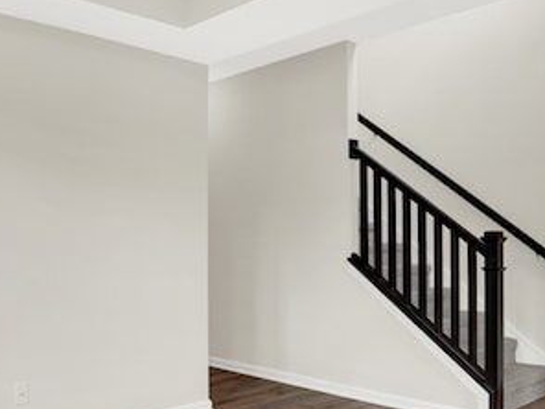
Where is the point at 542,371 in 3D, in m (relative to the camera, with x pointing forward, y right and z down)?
(4.47, 1.95, 1.22)

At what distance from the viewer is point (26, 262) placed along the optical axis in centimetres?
321

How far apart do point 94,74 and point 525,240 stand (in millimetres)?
3299

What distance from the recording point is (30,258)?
10.6 ft

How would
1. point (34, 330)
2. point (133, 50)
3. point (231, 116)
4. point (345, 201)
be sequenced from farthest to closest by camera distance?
point (231, 116) > point (345, 201) > point (133, 50) > point (34, 330)

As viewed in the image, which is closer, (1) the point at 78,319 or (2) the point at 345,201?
(1) the point at 78,319

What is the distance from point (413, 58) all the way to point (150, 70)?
261 cm

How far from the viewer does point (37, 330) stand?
323 cm

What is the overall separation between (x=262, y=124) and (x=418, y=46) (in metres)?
1.54

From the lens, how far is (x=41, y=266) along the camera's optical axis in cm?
327

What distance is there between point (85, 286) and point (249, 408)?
1478 mm

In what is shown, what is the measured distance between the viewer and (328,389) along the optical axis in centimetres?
453

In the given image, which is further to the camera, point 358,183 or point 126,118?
point 358,183

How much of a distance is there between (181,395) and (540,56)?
3.60 m

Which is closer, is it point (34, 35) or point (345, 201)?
point (34, 35)

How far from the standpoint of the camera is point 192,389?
157 inches

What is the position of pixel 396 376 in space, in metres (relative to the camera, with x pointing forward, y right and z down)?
(4.15, 0.84, 1.18)

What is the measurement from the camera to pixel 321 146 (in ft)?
15.6

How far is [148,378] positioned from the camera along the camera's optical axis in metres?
3.75

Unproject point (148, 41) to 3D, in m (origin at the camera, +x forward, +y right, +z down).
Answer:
(3.71, -0.76, -0.99)

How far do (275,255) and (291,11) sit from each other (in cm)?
222

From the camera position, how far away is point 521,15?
4.84 meters

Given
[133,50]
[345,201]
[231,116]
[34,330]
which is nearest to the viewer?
[34,330]
